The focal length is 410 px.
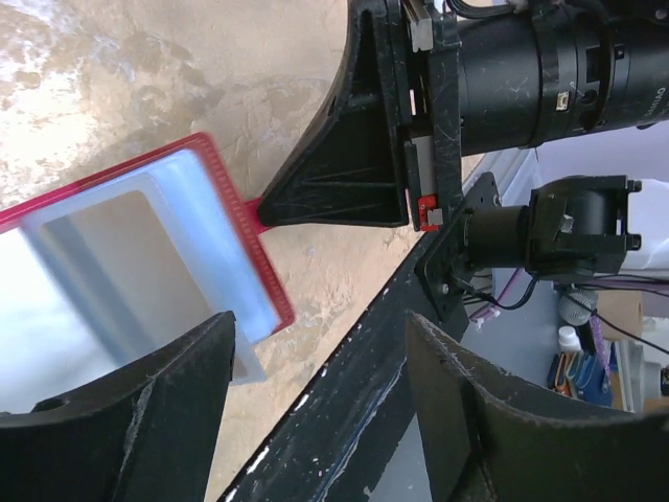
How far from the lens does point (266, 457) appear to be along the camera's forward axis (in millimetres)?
240

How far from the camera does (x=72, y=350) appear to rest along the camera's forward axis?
0.161 m

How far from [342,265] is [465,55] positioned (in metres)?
0.172

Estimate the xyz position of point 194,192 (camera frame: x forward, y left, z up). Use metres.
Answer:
(0.175, 0.063, 0.026)

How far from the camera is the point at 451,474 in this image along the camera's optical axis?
9.1cm

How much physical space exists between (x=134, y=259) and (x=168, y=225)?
0.019 meters

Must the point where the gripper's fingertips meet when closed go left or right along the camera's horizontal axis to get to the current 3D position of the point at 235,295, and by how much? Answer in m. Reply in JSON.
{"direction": "left", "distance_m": 0.040}

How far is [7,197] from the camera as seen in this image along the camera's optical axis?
0.501 ft

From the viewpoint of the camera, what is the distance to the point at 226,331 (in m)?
0.134

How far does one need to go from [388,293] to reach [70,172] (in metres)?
0.238

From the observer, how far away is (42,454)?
0.167 ft

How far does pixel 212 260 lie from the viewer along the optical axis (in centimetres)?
17.8

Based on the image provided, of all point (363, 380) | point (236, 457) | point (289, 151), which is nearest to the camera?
point (236, 457)

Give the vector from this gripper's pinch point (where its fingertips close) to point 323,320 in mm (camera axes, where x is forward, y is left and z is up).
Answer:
(134, 4, -21)

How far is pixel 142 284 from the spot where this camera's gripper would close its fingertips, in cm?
6.8

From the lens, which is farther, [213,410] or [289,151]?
[289,151]

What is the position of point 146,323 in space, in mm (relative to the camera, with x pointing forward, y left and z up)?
(159, 76, -27)

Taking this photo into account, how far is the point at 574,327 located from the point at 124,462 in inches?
30.55

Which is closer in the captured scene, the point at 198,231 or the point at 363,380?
the point at 198,231

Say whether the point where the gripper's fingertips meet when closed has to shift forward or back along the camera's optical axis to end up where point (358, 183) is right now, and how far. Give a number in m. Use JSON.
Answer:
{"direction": "forward", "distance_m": 0.045}

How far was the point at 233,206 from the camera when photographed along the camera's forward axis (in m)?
0.192

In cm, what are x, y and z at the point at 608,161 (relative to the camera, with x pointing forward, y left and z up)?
(58.9, -39.1, 13.6)

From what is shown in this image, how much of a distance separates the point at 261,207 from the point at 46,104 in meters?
0.100

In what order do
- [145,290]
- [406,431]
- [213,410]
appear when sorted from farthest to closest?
[406,431], [145,290], [213,410]

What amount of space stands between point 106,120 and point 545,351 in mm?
680

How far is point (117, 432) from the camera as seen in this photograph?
0.223 ft

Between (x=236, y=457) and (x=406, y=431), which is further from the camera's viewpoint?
(x=406, y=431)
